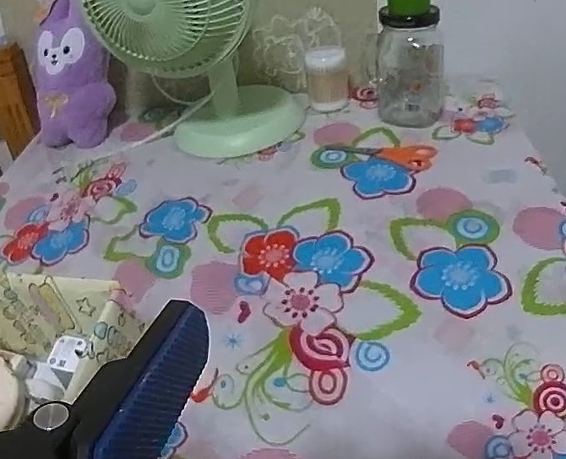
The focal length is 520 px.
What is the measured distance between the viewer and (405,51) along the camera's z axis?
0.549m

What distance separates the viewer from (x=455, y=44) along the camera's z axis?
0.670 metres

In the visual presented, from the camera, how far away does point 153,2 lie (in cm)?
46.2

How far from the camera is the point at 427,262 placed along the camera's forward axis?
1.378 feet

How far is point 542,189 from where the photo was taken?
1.530 ft

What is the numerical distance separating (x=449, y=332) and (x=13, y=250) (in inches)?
18.01

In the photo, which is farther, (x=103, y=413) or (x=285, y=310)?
(x=285, y=310)

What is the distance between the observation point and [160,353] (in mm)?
101

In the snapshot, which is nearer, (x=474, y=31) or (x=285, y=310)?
(x=285, y=310)

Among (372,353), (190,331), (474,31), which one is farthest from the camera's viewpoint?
(474,31)

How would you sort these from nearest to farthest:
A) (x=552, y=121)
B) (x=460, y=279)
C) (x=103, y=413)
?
(x=103, y=413) < (x=460, y=279) < (x=552, y=121)

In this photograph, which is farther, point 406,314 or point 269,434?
point 406,314

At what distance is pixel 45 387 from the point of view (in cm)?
34.8

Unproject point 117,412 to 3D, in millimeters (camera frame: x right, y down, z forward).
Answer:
(-30, 32, 85)

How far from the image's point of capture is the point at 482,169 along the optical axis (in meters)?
0.512

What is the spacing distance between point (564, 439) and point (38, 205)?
23.30 inches

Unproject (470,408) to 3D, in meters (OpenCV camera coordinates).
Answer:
(0.115, 0.119, 0.307)

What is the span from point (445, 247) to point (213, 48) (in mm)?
304

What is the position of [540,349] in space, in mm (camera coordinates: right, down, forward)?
(176, 90, 328)

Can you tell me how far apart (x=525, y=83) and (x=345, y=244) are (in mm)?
446

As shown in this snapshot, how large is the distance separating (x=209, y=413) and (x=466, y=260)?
23.9cm

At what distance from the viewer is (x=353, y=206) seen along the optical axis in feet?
1.633

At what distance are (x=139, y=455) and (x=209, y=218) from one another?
0.439m
